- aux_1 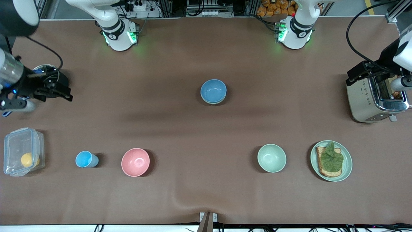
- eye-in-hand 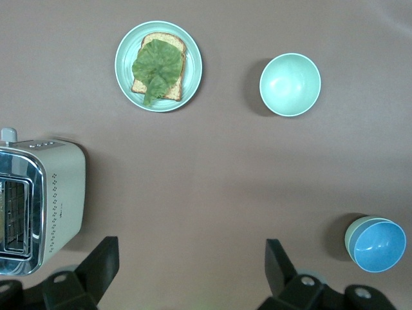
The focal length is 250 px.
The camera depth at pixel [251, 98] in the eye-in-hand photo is 0.604 m.
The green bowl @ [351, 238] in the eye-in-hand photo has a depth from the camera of 0.606 m.
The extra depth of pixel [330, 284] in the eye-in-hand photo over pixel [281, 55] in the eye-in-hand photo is 0.144 m.
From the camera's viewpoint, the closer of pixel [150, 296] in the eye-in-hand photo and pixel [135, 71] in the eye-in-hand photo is pixel [135, 71] in the eye-in-hand photo.
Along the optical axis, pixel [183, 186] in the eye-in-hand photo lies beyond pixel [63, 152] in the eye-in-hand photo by 0.101 m.
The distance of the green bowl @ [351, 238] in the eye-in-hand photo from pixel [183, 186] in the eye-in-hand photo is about 0.433 m.
